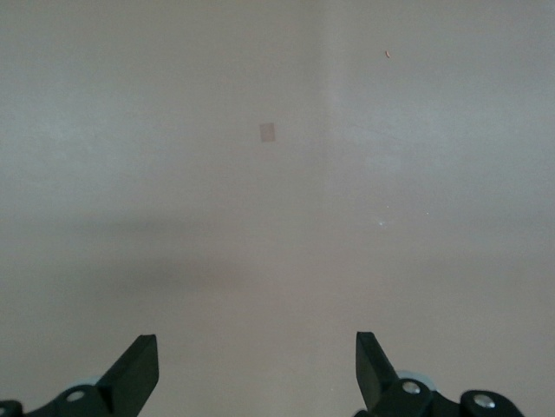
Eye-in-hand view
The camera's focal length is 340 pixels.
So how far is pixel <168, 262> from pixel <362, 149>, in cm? around 38.1 centimeters
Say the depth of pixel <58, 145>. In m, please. around 0.548 meters
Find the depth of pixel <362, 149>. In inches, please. around 22.1 inches
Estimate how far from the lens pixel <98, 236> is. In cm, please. around 56.8 centimeters
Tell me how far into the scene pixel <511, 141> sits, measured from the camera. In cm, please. around 56.7 centimeters
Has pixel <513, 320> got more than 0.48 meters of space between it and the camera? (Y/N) Y
